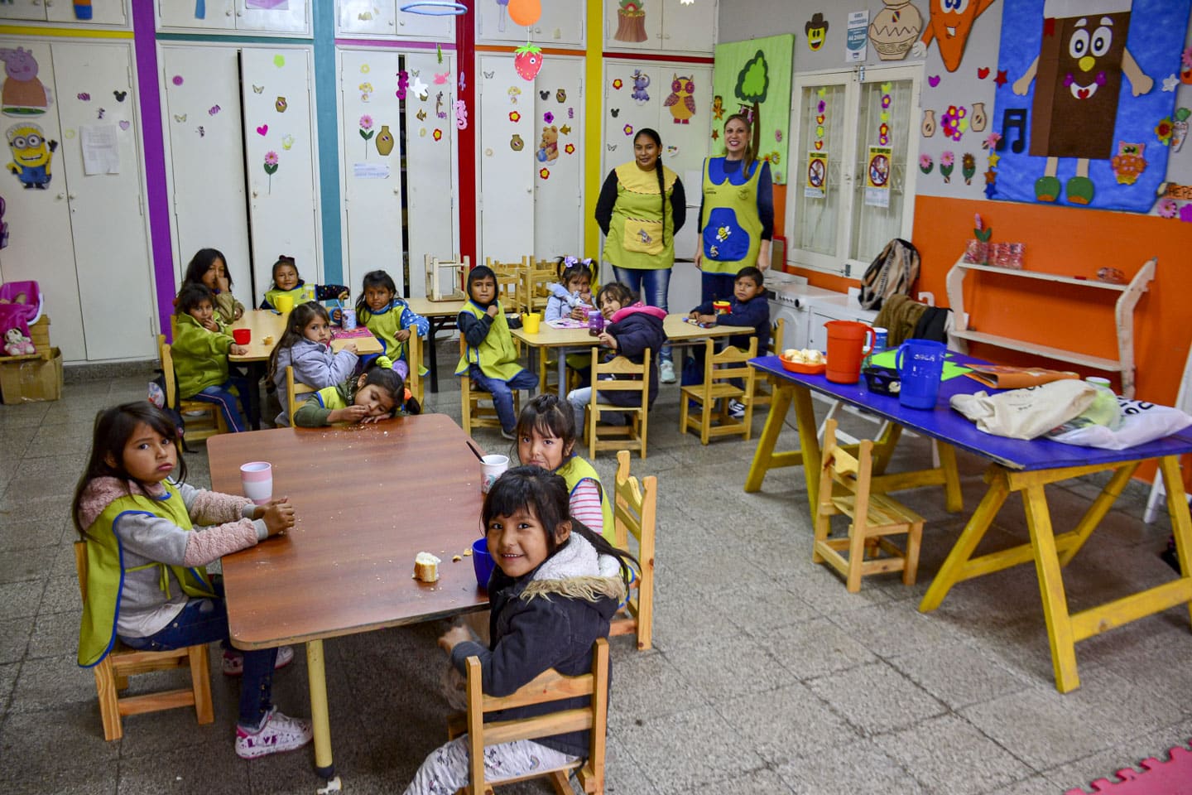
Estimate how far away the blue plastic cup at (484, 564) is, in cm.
234.6
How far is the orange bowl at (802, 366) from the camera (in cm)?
442.2
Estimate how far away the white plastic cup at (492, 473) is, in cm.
296.3
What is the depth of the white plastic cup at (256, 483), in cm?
289.3
